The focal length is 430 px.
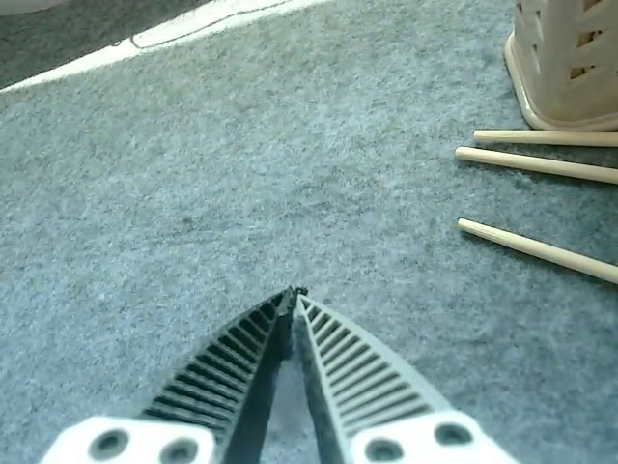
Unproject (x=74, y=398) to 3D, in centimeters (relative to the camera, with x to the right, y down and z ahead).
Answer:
(-11.4, 8.1, 21.3)

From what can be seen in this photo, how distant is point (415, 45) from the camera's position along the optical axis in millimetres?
242

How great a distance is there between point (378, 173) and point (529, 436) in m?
0.123

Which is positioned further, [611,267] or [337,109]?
[337,109]

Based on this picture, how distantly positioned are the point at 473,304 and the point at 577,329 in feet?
0.113

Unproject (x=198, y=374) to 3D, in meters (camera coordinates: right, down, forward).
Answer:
(-0.023, 0.030, 0.092)

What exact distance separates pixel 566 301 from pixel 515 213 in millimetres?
40

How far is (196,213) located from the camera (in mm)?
241

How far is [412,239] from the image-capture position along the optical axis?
0.188 meters

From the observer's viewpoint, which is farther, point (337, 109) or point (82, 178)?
point (82, 178)

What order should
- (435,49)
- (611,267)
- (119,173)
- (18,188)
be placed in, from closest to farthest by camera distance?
(611,267)
(435,49)
(119,173)
(18,188)

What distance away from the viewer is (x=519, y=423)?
144 millimetres

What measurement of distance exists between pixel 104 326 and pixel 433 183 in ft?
0.589

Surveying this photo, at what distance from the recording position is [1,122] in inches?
14.67

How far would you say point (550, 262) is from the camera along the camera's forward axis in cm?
16.4

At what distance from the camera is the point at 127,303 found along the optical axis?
0.229 m

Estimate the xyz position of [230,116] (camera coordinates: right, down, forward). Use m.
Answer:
(-0.048, -0.071, 0.269)

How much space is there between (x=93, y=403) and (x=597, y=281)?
221 mm

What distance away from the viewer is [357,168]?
0.215 m

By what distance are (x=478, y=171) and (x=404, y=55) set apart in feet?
0.291

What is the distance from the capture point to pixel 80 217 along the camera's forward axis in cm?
27.6

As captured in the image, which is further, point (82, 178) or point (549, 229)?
point (82, 178)

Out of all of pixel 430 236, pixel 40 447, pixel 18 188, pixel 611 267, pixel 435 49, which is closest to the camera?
pixel 611 267
